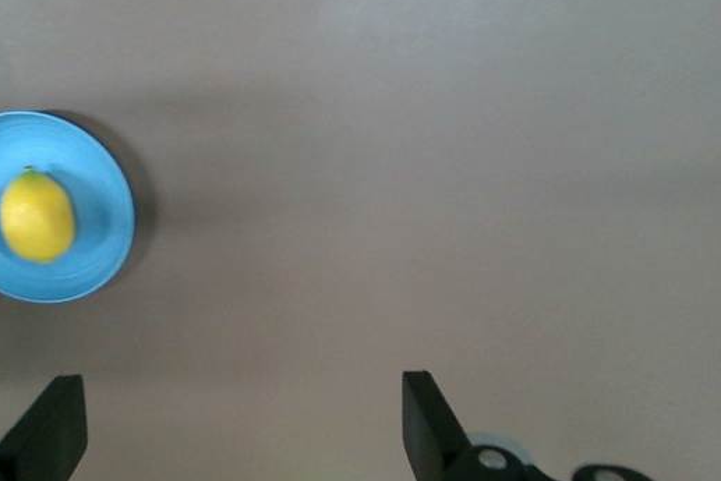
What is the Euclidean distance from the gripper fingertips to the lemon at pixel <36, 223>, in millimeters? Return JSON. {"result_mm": 388}
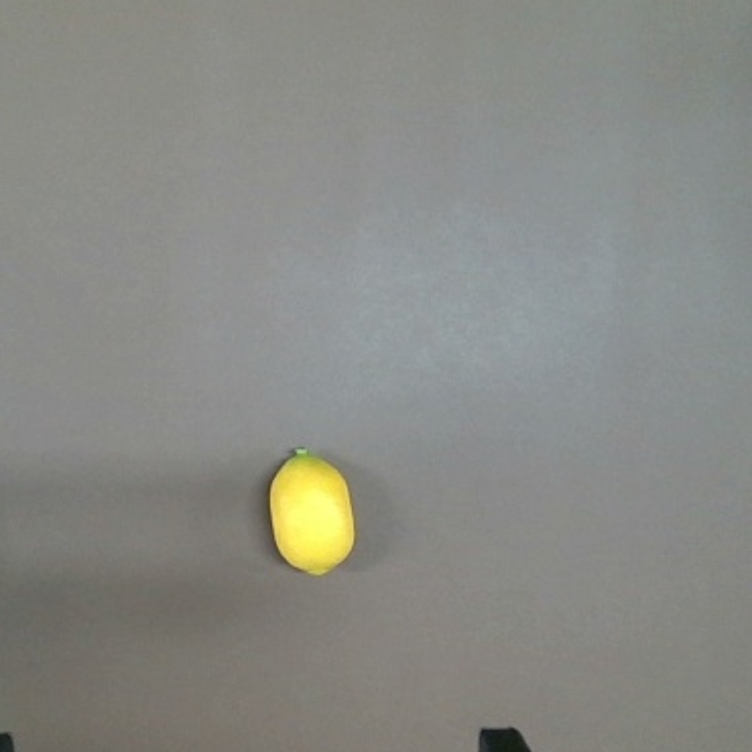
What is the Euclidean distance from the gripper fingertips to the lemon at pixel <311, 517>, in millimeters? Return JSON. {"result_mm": 389}
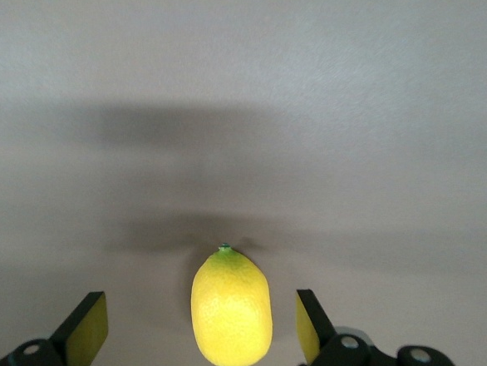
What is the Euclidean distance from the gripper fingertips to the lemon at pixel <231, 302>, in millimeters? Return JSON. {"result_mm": 58}
